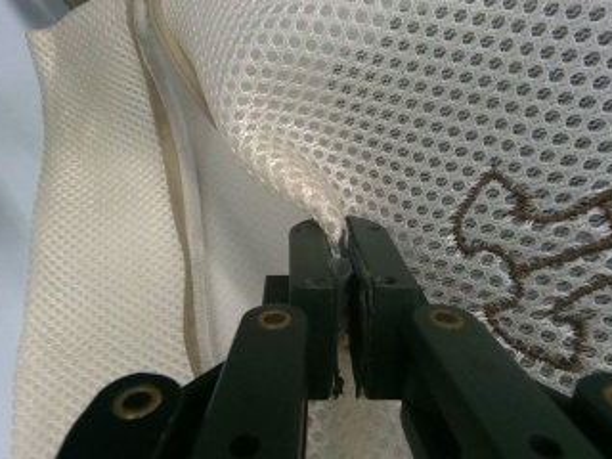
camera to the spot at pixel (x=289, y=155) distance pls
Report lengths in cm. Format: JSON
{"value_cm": 12.8}
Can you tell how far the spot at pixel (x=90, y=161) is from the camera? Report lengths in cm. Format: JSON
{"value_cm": 20.6}
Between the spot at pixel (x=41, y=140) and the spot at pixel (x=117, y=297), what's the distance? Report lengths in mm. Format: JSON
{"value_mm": 111}
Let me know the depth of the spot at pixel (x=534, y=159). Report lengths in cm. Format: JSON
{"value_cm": 9.4}
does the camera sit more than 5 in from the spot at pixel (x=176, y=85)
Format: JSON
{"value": true}
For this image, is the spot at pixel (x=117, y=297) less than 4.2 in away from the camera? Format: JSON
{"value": false}
